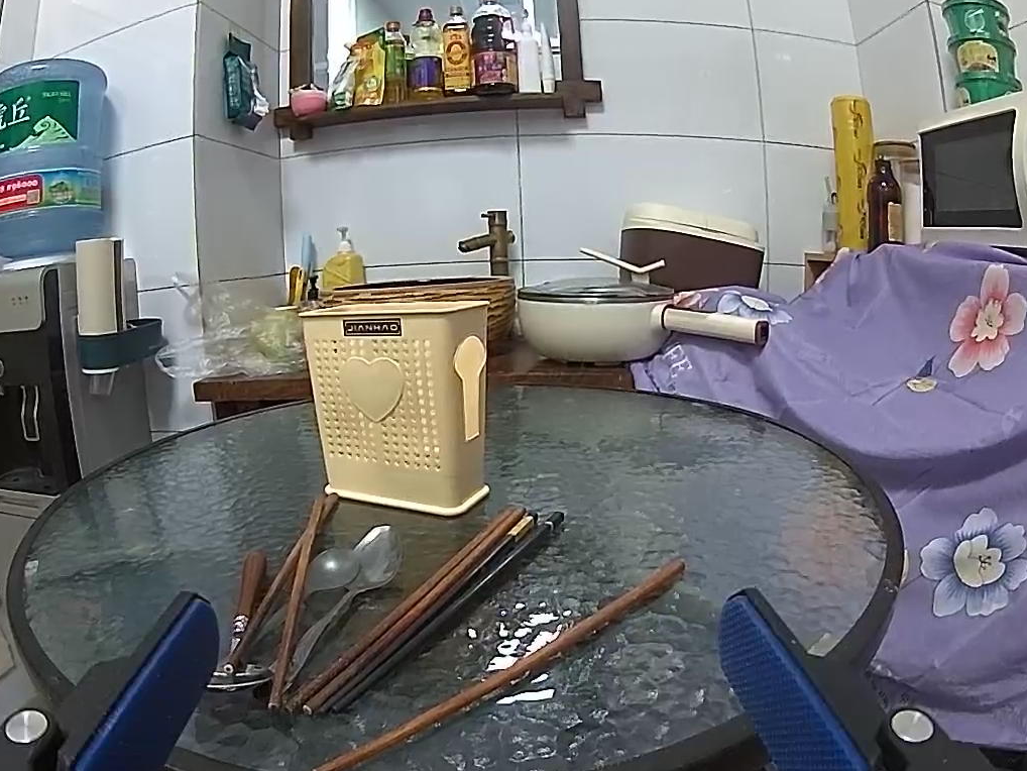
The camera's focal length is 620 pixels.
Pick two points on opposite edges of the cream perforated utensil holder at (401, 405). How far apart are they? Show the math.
Real size ≈ 14.3 cm
Edge pixels: (313, 403), (486, 403)
Apparent size = 486 − 313 = 173 px
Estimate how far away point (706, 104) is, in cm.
125.8
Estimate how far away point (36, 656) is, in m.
0.273
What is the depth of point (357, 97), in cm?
129.0
